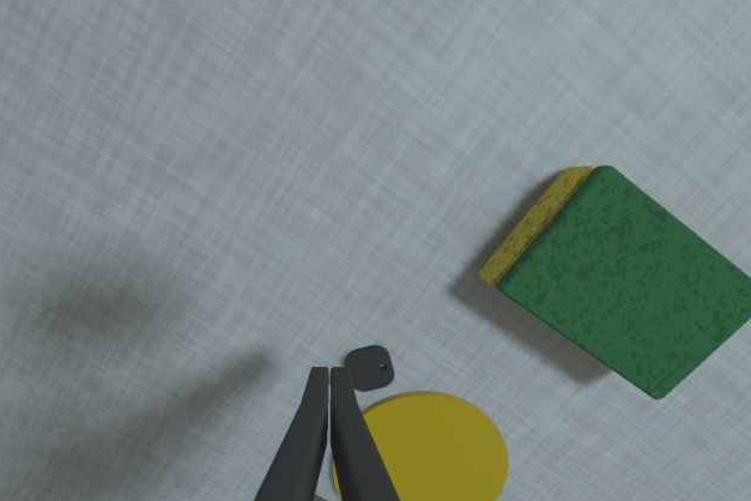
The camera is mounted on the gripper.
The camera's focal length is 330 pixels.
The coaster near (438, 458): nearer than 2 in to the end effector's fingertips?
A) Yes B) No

B) No

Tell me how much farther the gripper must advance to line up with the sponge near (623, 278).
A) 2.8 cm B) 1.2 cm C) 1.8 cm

A) 2.8 cm

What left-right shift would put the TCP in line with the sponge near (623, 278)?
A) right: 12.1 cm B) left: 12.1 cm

A) right: 12.1 cm

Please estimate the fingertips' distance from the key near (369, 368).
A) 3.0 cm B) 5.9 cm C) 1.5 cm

B) 5.9 cm

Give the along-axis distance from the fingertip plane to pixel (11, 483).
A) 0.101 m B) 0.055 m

B) 0.055 m

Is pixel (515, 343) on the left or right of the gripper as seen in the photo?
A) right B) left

A) right

